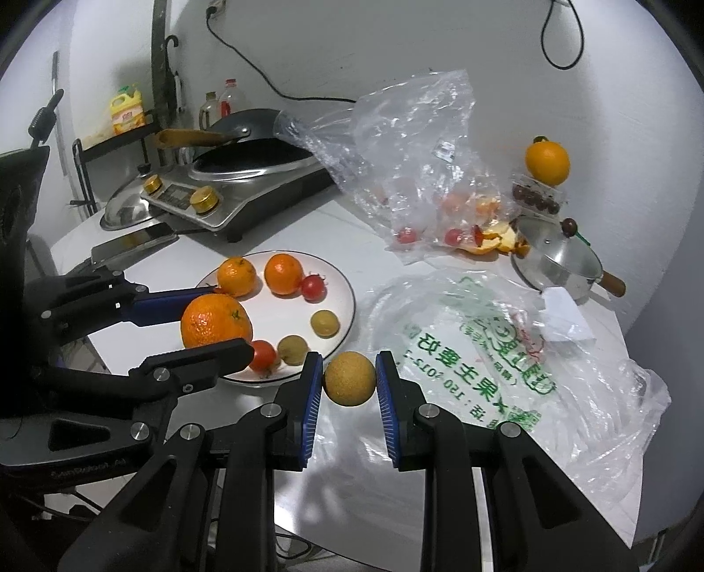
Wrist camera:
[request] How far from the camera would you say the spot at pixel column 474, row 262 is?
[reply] 38.3 cm
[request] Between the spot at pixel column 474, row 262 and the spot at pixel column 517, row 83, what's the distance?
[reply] 44.3 cm
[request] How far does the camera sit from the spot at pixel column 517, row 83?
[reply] 37.4 cm
